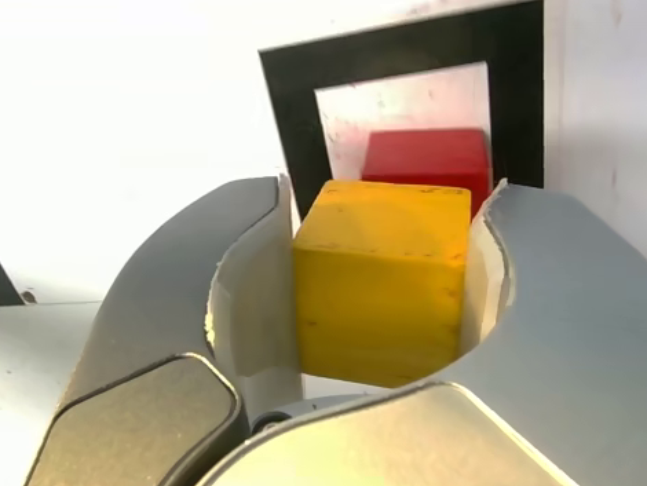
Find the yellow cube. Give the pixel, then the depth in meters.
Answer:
(382, 280), 0.119 meters

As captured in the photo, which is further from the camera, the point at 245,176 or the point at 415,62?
the point at 245,176

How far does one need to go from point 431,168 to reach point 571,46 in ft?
0.212

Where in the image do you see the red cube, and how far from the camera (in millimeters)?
(426, 160), 176 millimeters

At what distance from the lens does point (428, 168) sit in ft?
0.558

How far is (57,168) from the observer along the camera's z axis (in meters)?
0.239

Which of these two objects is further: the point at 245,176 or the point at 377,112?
the point at 245,176

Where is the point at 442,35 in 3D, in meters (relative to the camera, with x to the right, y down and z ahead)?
(0.040, -0.071, 0.184)

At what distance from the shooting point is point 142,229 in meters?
0.249

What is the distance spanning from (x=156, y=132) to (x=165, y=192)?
28 millimetres

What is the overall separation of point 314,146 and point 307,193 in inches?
0.85

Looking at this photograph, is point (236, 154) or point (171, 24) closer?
point (171, 24)

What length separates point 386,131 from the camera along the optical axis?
0.672ft

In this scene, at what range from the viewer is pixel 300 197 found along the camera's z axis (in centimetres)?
22.7

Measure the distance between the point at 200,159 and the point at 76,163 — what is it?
0.060 m

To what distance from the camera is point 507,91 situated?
191mm

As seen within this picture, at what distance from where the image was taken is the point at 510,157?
0.204 m

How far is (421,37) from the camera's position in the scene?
7.31 inches

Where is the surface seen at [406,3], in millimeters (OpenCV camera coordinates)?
(28, -81, 180)
